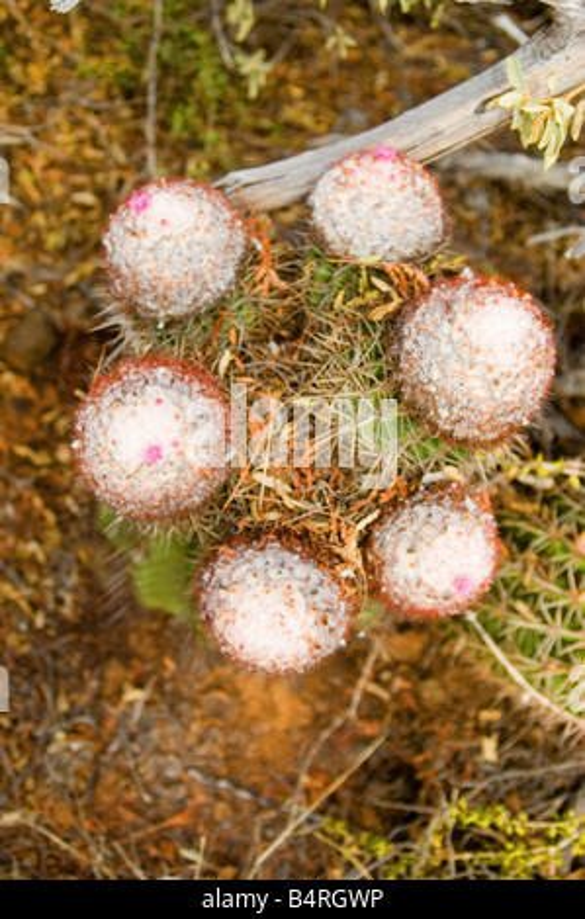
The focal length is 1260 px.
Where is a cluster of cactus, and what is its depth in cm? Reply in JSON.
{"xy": [298, 362], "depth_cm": 68.9}
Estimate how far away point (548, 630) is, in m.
0.732
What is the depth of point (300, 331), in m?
0.721
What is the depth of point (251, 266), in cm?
69.6
